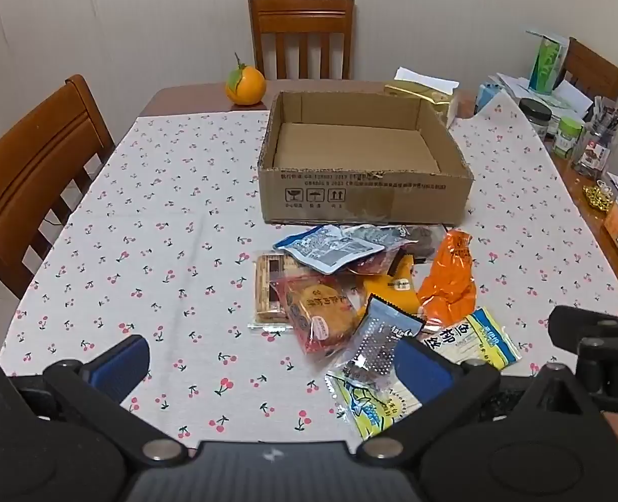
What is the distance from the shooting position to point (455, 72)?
137.4 centimetres

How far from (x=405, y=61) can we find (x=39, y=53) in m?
1.61

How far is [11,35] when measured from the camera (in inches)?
42.71

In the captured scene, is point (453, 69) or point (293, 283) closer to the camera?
point (293, 283)

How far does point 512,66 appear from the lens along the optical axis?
1.32 meters

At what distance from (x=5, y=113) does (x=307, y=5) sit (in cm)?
157.6

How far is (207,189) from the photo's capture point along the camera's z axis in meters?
0.50

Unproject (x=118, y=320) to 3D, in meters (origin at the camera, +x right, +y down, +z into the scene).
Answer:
(-0.196, 0.073, 0.348)

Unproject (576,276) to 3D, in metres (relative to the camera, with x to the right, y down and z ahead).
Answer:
(0.353, 0.033, 0.400)

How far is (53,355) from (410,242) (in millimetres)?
393

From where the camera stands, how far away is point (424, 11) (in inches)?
46.91

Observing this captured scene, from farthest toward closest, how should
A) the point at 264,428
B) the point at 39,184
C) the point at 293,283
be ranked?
the point at 39,184 → the point at 293,283 → the point at 264,428

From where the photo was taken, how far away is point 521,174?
1.826ft

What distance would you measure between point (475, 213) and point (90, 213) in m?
0.54

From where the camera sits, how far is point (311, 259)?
1.217 ft

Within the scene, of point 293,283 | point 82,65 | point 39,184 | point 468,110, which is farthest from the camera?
point 82,65

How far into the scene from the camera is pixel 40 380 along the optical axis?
7.8 centimetres

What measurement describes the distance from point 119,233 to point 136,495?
456 millimetres

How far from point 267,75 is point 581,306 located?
1.31m

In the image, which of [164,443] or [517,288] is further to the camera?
[517,288]

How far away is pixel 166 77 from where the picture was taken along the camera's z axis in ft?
4.47

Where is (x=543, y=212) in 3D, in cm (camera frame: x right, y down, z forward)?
(35.6, -5.6, 48.5)

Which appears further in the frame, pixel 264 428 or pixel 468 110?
pixel 468 110
